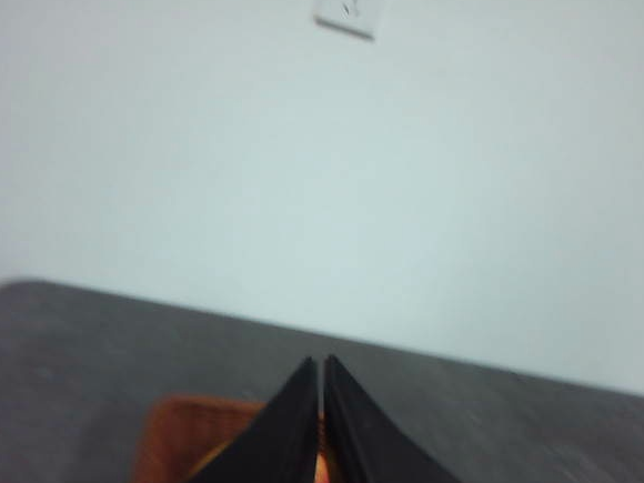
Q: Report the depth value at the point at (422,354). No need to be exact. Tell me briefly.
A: The depth at the point at (422,354) is 88 cm.
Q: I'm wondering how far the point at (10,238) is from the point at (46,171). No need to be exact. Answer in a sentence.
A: A string stretched from the point at (46,171) to the point at (10,238) would measure 11 cm.
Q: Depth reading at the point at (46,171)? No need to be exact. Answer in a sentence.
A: The distance between the lens and the point at (46,171) is 68 cm.
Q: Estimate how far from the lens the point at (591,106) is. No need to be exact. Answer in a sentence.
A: The estimated depth of the point at (591,106) from the camera is 76 cm.
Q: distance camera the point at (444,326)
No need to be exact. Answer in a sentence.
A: Seen from the camera, the point at (444,326) lies at a depth of 86 cm.
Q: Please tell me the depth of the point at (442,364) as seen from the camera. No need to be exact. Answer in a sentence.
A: Relative to the camera, the point at (442,364) sits at a depth of 86 cm.
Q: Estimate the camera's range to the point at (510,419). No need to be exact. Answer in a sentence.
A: From the viewpoint of this photo, the point at (510,419) is 76 cm away.
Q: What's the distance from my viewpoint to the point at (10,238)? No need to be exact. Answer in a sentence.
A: Judging by eye, the point at (10,238) is 71 cm from the camera.
